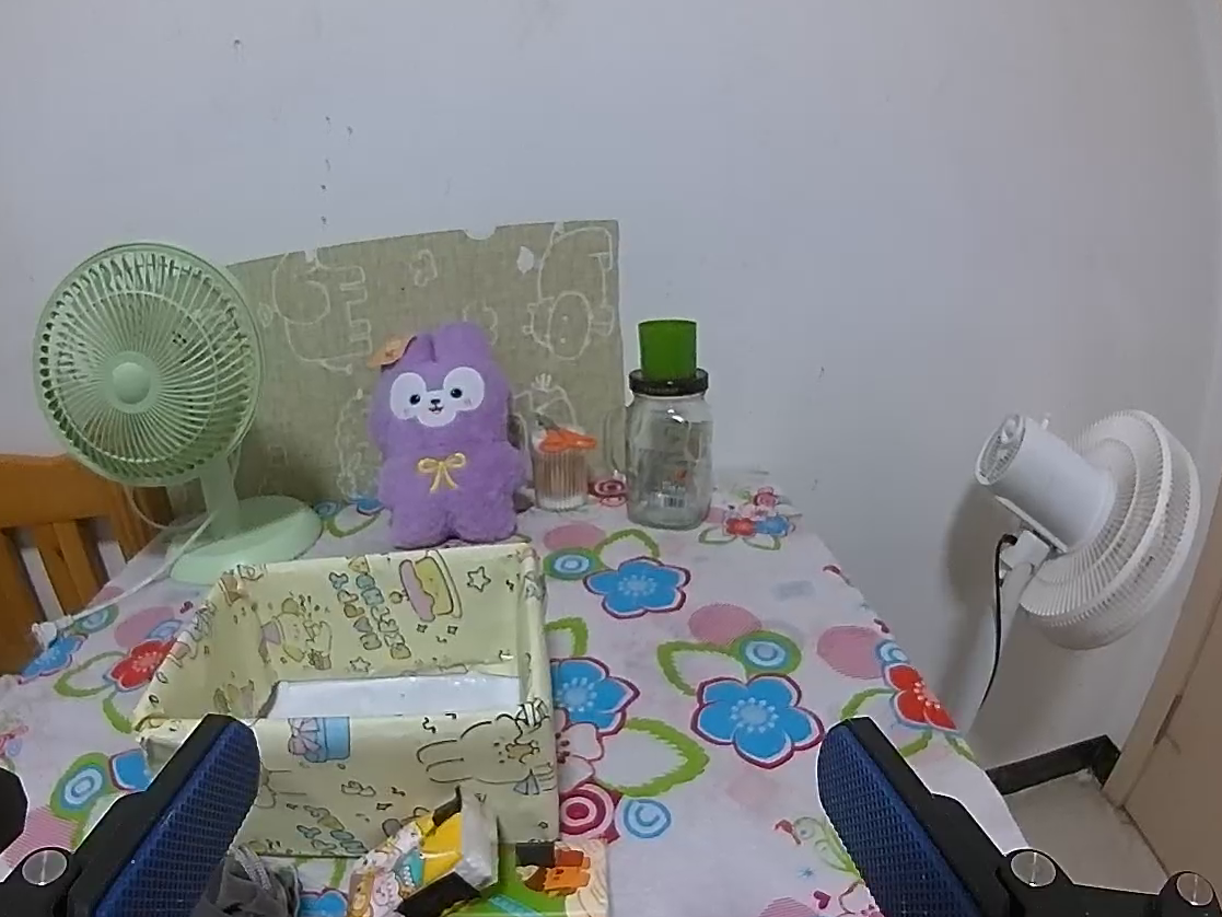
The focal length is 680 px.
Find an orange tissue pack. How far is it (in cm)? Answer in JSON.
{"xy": [543, 895], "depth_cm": 25.2}
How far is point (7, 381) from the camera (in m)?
0.679
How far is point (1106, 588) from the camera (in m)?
0.504
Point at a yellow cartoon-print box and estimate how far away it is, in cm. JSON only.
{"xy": [368, 688], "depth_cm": 42.1}
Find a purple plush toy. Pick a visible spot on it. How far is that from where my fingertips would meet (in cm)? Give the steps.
Where the fingertips would meet: at (542, 716), depth: about 12.9 cm
Purple plush toy: at (447, 436), depth: about 60.9 cm
Ahead = object depth - fingertip depth = 60.9 - 12.9 = 48.0 cm
Right of the fingertips: about -8.2 cm
Down from the fingertips: about -12.3 cm
Straight-line distance = sqrt(ahead^2 + right^2 + down^2) = sqrt(48.0^2 + (-8.2)^2 + (-12.3)^2) = 50.2 cm
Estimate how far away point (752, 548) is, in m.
0.576
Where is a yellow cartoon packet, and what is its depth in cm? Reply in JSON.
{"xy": [411, 874], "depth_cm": 24.2}
